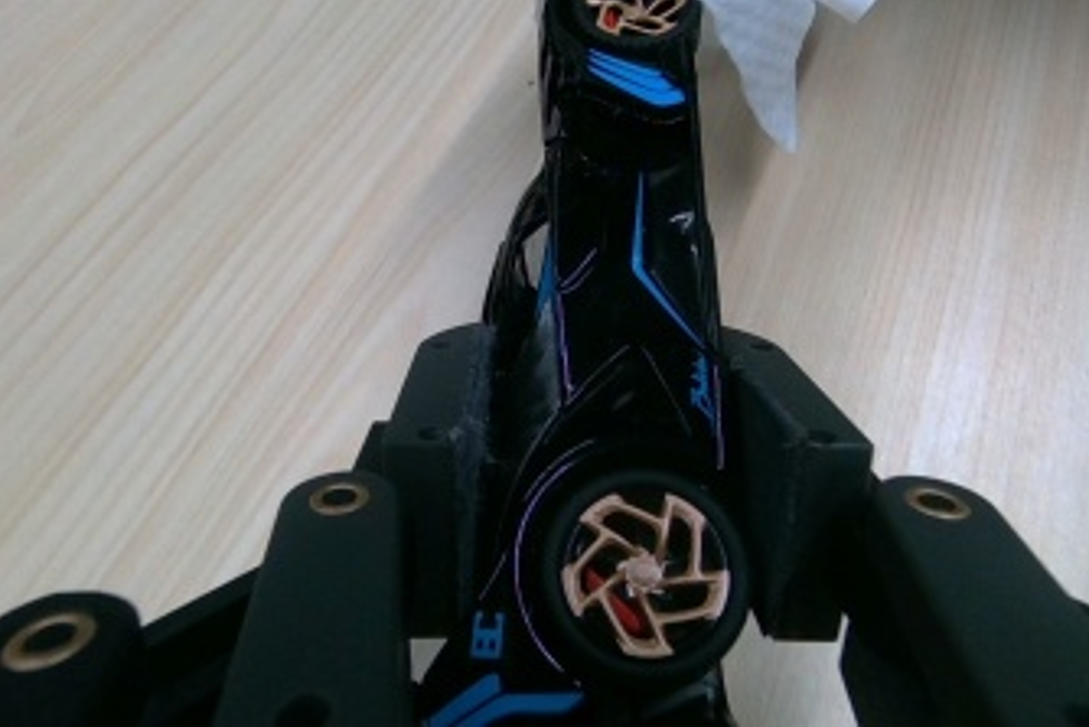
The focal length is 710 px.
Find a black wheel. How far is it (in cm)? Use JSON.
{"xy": [634, 572], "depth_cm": 6.9}
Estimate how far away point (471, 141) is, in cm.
20.0
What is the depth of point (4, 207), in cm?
21.4
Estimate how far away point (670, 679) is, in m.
0.066
